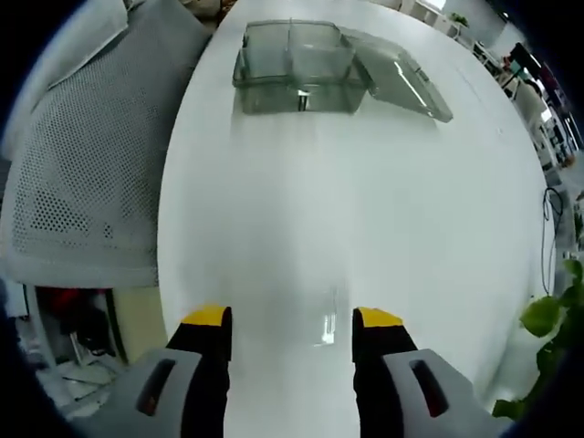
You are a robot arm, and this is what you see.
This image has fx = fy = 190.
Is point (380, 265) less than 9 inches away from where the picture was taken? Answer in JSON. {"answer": true}
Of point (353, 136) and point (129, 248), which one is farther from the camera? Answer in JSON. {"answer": "point (353, 136)"}
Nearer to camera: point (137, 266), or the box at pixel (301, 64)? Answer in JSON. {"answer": "point (137, 266)"}
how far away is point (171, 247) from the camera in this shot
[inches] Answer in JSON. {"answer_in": 5.3}
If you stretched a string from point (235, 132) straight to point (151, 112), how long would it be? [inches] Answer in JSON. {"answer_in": 4.7}
